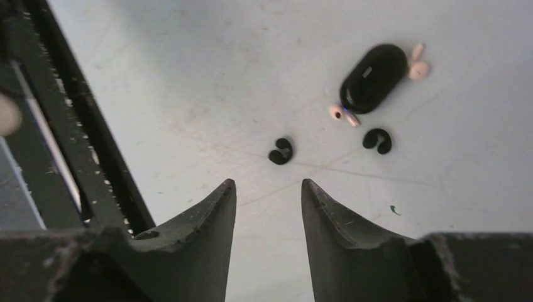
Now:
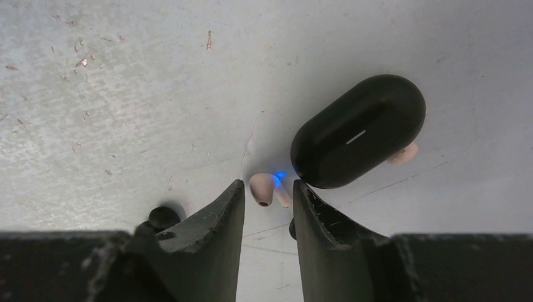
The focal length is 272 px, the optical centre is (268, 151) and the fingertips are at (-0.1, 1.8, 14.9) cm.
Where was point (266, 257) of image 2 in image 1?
[354, 181]
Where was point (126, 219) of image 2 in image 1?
[261, 153]
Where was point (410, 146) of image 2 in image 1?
[419, 67]
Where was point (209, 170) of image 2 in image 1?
[307, 110]
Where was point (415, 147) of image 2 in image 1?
[426, 65]
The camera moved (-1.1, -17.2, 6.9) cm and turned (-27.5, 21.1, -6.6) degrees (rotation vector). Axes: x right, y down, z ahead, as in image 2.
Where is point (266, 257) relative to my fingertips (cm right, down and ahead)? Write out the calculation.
Match in image 1: (354, 181)
Lens distortion: small
With the camera's turn undone = (354, 181) rotated by (27.5, -21.1, 6.6) degrees = (255, 50)
Disparity in y = 50 - 257 = -207 px
Pixels from centre = 50 - 151 = -101 px
Depth = (focal length · move down - pixels from centre · move ahead) / disparity = (272 · (-17.2) - (-101) · 6.9) / (-207) = (-4678.4 - (-696.9)) / (-207) = -3981.5 / (-207) = 19.2 cm
Right of the camera = (x - centre x) · depth / focal length = (266 - 268) · 19.2 / 272 = -0.1 cm
Down from the camera = (y - centre y) · depth / focal length = (257 - 151) · 19.2 / 272 = 7.5 cm
From the fingertips = (right, down, depth) - fingertips = (-0.1, 7.5, 19.2) - (-0.1, 1.8, 14.9) = (0.0, 5.7, 4.3) cm
Would the fingertips close on that exact spot? no
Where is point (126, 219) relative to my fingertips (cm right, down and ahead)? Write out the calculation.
Match in image 1: (261, 153)
Lens distortion: small
With the camera's turn undone = (261, 153) rotated by (27.5, -21.1, 6.6) degrees = (153, -4)
Disparity in y = -4 - 219 = -223 px
Pixels from centre = -4 - 151 = -155 px
Depth = (focal length · move down - pixels from centre · move ahead) / disparity = (272 · (-17.2) - (-155) · 6.9) / (-223) = (-4678.4 - (-1069.5)) / (-223) = -3608.9 / (-223) = 16.2 cm
Right of the camera ≈ -8.6 cm
Down from the camera ≈ 4.1 cm
From the fingertips = (right, down, depth) - fingertips = (-8.6, 4.1, 16.2) - (-0.1, 1.8, 14.9) = (-8.5, 2.3, 1.3) cm
Would the fingertips close on that exact spot? no
